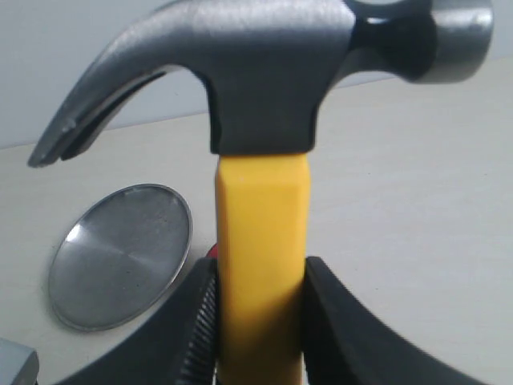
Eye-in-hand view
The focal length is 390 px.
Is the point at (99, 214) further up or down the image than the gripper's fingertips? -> up
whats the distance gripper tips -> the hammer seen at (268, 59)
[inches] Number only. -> 2.8
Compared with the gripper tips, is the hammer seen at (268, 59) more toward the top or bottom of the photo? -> top
